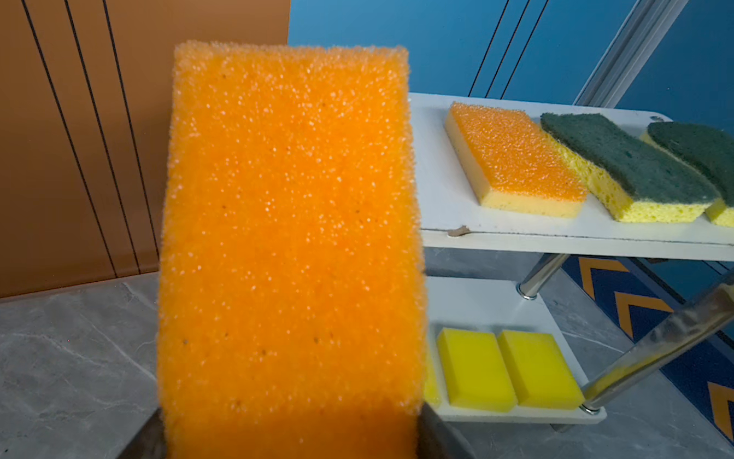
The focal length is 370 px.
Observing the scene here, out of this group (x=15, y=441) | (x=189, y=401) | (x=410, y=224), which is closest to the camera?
(x=189, y=401)

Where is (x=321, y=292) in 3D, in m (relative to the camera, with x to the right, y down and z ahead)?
(-0.012, 0.015, 0.092)

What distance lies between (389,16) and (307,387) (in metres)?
0.502

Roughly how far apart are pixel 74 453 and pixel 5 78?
0.408m

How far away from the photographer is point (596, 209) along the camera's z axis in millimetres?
315

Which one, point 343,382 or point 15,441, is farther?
point 15,441

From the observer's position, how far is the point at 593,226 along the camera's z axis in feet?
0.982

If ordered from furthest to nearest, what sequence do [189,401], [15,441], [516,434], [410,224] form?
[516,434] → [15,441] → [410,224] → [189,401]

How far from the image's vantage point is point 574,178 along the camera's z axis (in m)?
0.299

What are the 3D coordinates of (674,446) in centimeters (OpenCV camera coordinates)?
(40.8, 27.6, 61.6)

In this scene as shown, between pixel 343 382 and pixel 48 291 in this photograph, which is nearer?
pixel 343 382

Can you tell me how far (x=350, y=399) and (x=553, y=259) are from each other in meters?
0.573

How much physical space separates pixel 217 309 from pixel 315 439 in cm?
3.6

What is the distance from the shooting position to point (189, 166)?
0.089m

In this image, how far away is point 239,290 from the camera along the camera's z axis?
87mm

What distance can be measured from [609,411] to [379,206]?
673 mm

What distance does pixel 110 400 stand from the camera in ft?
1.408

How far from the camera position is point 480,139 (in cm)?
31.3

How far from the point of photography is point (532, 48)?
0.638 m

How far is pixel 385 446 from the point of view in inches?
3.52

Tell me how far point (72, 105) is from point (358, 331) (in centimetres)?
46.8

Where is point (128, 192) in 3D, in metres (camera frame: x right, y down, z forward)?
(-0.345, -0.050, 0.474)

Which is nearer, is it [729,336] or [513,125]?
[513,125]
